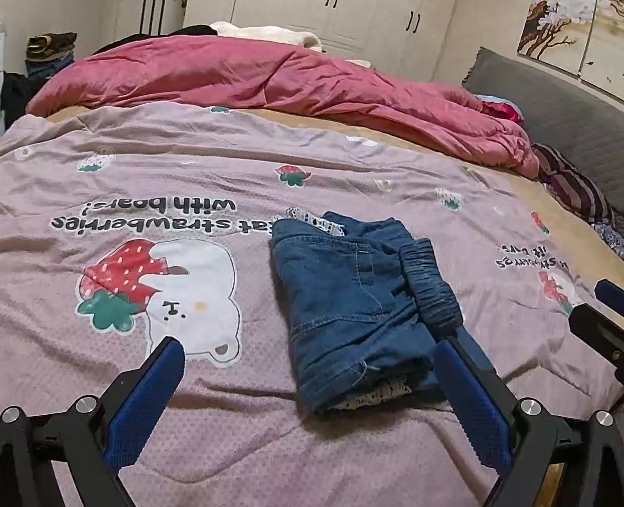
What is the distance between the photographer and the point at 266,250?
31.5 cm

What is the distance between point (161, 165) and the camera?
1.274 feet

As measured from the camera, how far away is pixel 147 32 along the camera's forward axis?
84.89 inches

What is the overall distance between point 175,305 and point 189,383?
2.85 inches

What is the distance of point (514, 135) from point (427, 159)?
2.531 feet

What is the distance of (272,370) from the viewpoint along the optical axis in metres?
0.211

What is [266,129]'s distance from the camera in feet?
1.806

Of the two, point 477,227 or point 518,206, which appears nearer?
point 477,227

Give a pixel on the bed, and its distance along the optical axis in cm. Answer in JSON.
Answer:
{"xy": [56, 328], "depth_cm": 17.4}

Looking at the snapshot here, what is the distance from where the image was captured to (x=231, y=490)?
0.143 m

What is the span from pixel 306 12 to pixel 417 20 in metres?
1.046

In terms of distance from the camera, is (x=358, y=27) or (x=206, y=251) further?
(x=358, y=27)

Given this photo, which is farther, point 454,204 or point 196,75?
point 196,75

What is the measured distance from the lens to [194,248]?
0.963 ft

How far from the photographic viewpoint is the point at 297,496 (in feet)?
0.492

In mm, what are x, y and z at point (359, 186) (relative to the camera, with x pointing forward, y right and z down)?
(469, 74, -104)

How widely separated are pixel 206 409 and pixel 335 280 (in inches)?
5.67

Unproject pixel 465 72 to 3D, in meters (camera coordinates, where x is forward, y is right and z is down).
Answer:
(2.093, 1.333, -1.566)
